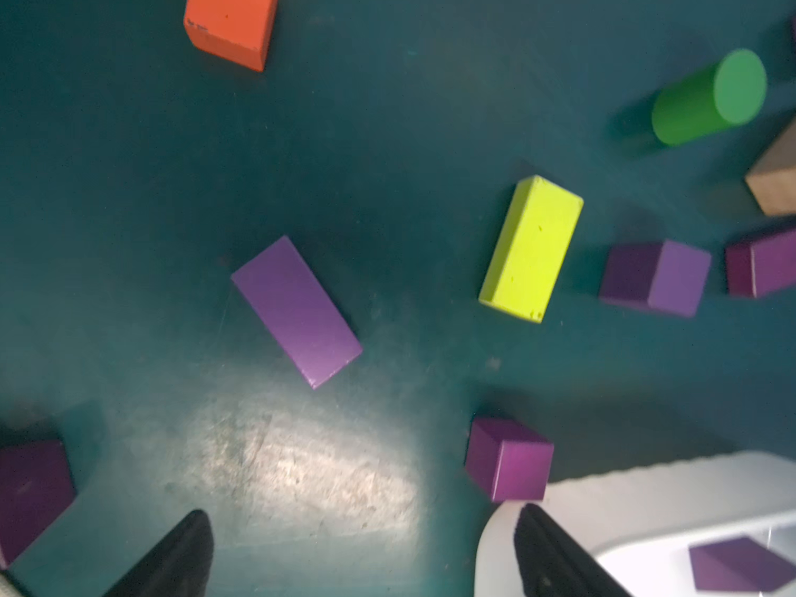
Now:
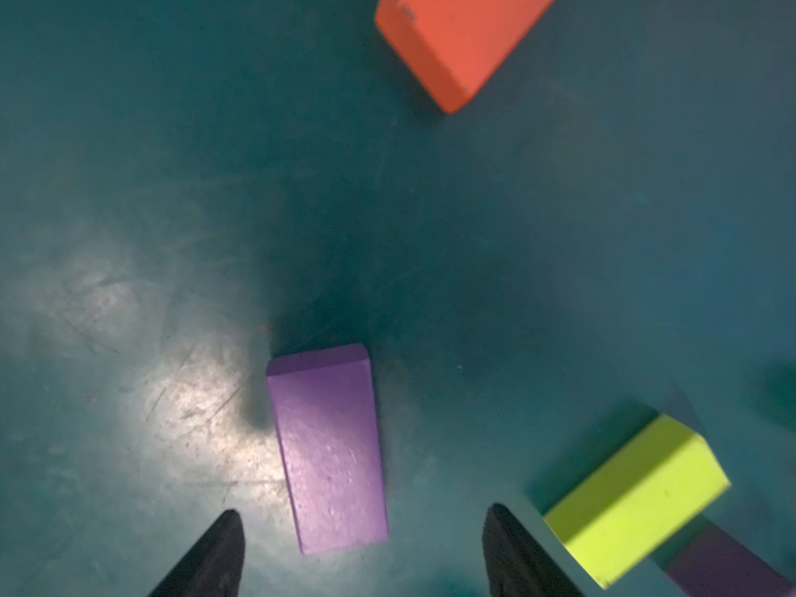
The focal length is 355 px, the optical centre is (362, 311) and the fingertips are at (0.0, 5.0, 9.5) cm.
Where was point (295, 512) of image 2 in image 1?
[296, 365]
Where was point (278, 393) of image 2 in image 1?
[243, 285]
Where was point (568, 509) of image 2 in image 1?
[489, 280]
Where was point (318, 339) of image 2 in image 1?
[257, 247]
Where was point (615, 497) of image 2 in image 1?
[508, 249]
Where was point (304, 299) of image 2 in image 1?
[237, 228]
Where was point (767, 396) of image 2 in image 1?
[603, 141]
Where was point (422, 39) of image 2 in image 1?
[217, 38]
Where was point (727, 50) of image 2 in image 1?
out of view
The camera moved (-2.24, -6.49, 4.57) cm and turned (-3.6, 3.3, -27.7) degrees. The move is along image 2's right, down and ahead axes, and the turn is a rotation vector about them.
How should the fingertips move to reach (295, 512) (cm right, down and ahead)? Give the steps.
In image 1: (296, 365)
Lens distortion: small
Without the rotation = (296, 365) rotated by (3.6, -3.3, 27.7) degrees = (263, 302)
Shift in y = 302 - 512 = -210 px
Pixels from centre = 302 - 311 = -9 px
Depth = (focal length · move down - pixels from centre · move ahead) / shift = (355 · (-6.49) - (-9) · 4.57) / (-210) = (-2303.95 - (-41.13)) / (-210) = -2262.82 / (-210) = 10.8 cm
Right of the camera ≈ -2.0 cm
Down from the camera ≈ 5.7 cm
Offset = (right, down, depth) - fingertips = (-2.0, 5.7, 10.8) - (0.0, 5.0, 9.5) = (-2.0, 0.7, 1.3) cm
Would the fingertips close on that exact spot? maybe
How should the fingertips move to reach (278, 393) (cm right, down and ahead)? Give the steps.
In image 1: (243, 285)
Lens distortion: small
Without the rotation = (243, 285) rotated by (3.6, -3.3, 27.7) degrees = (251, 203)
Shift in y = 203 - 393 = -190 px
Pixels from centre = 203 - 311 = -108 px
Depth = (focal length · move down - pixels from centre · move ahead) / shift = (355 · (-6.49) - (-108) · 4.57) / (-190) = (-2303.95 - (-493.56)) / (-190) = -1810.39 / (-190) = 9.5 cm
Right of the camera ≈ -2.3 cm
Down from the camera ≈ 2.0 cm
Offset = (right, down, depth) - fingertips = (-2.3, 2.0, 9.5) - (0.0, 5.0, 9.5) = (-2.3, -3.0, 0.0) cm
Would the fingertips close on that exact spot? no
